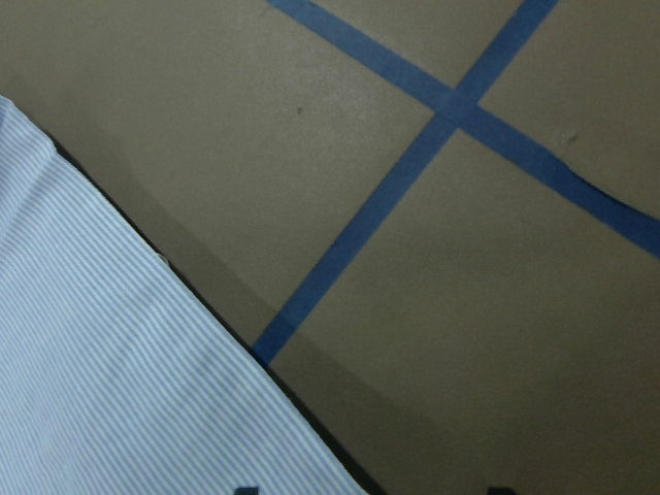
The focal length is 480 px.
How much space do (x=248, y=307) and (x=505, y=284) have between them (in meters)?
0.10

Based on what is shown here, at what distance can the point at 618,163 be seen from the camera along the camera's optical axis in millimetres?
148

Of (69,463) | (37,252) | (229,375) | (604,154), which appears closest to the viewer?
(604,154)

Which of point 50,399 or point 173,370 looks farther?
point 50,399

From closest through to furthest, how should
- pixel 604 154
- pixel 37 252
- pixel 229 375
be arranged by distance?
pixel 604 154
pixel 229 375
pixel 37 252

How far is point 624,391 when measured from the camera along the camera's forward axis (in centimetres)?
13.9

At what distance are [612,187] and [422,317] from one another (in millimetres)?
72

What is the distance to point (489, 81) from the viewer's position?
167 millimetres

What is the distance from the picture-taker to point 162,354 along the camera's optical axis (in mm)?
185

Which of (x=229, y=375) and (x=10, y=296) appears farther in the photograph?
(x=10, y=296)

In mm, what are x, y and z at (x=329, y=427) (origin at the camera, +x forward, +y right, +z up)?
(169, -1, -64)

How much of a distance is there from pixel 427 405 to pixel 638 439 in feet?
0.20

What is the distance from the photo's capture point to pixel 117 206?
0.726 ft

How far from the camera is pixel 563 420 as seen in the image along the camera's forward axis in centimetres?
14.3

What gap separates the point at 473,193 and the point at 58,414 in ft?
0.63

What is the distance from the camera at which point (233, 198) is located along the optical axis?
19.9cm

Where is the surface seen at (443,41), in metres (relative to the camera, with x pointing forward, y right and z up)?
(0.175, 0.041, 0.075)

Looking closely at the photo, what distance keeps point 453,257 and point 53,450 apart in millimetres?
184

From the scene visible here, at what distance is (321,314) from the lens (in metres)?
0.18

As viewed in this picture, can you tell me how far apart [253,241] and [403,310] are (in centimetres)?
6.7

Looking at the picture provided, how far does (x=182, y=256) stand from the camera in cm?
20.4

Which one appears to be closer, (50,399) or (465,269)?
(465,269)

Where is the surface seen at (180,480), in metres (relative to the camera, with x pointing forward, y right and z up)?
(0.179, -0.057, -0.088)
